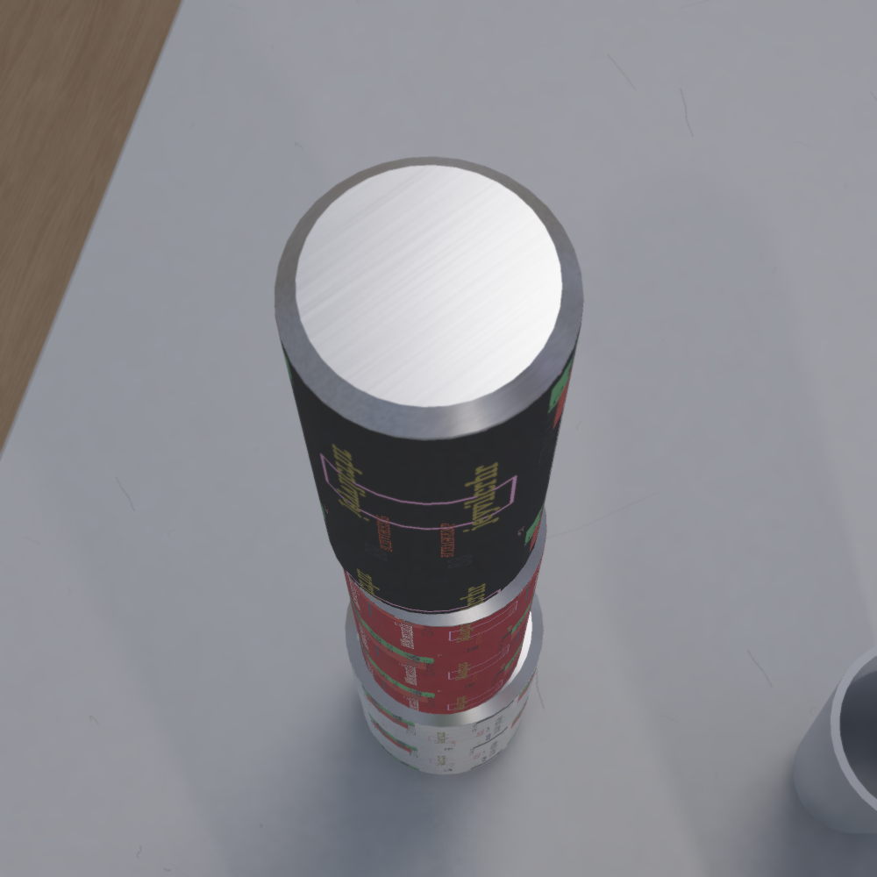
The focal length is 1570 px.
### distance from camera to the can at pixel (430, 373)? [m] Answer in JSON.
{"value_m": 0.259}

### From where the camera stands, is the surface at (533, 713) or the surface at (365, 296) closer? Answer in JSON.
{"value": "surface at (365, 296)"}

### Distance of the surface at (215, 409) from the lens? [m] Answer in JSON.
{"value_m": 0.675}

### Which would the camera see as farther away: the surface at (802, 762) or the surface at (481, 274)? Answer in JSON.
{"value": "surface at (802, 762)"}

### What is the distance between the camera and the surface at (576, 243)? [m] Answer in JSON.
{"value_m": 0.701}

### Between the surface at (533, 713) and the can at pixel (430, 373), how far is it? [m] Answer in JSON.
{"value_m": 0.392}

### What's the distance from my viewpoint to the surface at (581, 795)? [m] Answer in JSON.
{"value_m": 0.619}

